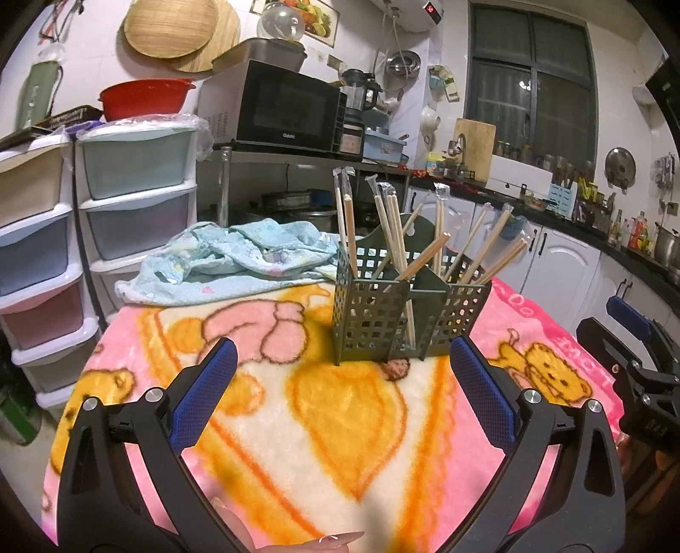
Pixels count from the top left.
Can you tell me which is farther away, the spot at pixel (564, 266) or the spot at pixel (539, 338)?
spot at pixel (564, 266)
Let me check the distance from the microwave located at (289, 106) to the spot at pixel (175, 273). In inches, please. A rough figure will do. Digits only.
24
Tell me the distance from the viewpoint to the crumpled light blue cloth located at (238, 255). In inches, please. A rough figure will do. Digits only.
17
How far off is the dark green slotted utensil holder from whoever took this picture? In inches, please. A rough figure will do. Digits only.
10
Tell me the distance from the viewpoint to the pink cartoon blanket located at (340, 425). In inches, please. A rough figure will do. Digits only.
8
